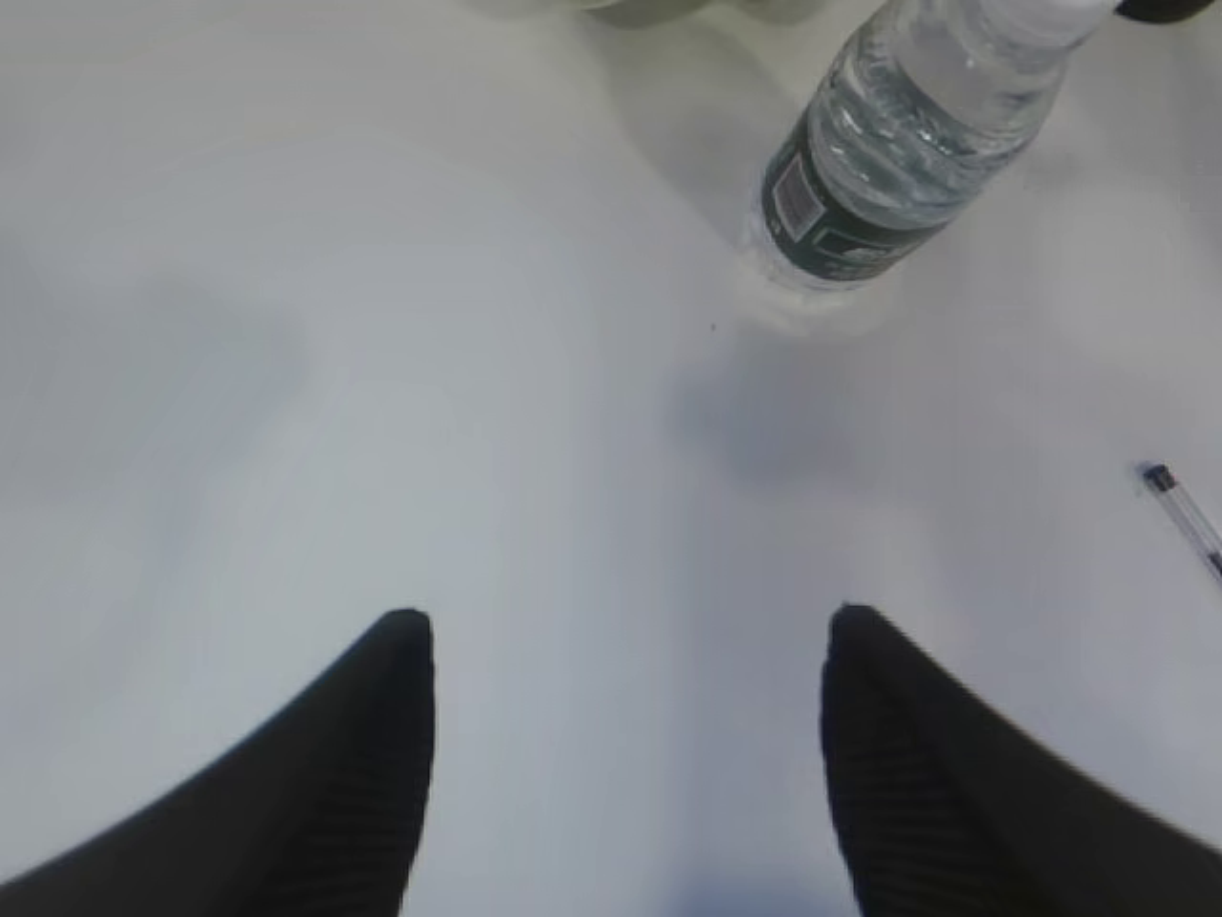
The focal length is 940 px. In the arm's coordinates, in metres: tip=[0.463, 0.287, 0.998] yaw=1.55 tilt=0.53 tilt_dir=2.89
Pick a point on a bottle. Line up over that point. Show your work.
Bottle: at (900, 144)
Going straight down, the gripper lands at: (537, 606)
Offset right in the image ≈ 0.092 m
Offset up in the image ≈ 0.131 m
Image right, in the arm's axes = (cos(yaw), sin(yaw)) = (cos(1.55), sin(1.55)) = (0.021, 1.000)
Image up, in the arm's axes = (-sin(yaw), cos(yaw)) = (-1.000, 0.021)
Move = offset right × image right + offset up × image up = 0.092 × (0.021, 1.000) + 0.131 × (-1.000, 0.021) = (-0.129, 0.095) m
New position = tip + move = (0.463, 0.287) + (-0.129, 0.095) = (0.334, 0.382) m
Distance to move = √((-0.129)² + 0.095²) = 0.160 m
Lined up already (within 0.02 m)? 0.160 ≥ 0.02, so no
